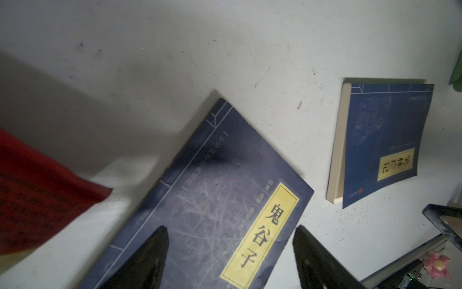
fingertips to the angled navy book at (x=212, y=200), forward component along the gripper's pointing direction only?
32 mm
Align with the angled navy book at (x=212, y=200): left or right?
left
